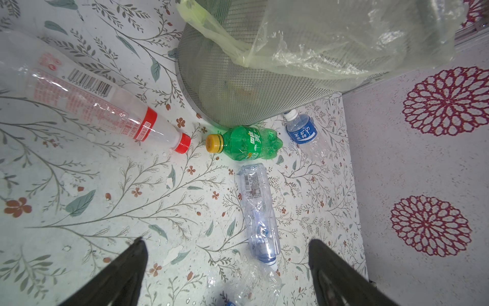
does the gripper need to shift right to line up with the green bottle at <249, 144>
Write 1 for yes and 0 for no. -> 1
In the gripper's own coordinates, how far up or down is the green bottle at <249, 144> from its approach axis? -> down by 1.5 inches
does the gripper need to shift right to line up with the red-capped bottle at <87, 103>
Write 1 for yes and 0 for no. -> 0
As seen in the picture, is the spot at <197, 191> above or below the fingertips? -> above
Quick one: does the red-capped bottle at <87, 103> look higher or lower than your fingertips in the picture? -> higher
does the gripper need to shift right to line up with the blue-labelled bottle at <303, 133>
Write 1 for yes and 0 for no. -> 1
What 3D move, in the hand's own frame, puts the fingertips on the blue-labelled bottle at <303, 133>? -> right by 7.1 inches, down by 2.7 inches, forward by 13.5 inches
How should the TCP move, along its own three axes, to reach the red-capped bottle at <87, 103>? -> left by 5.9 inches, up by 2.0 inches, forward by 4.6 inches
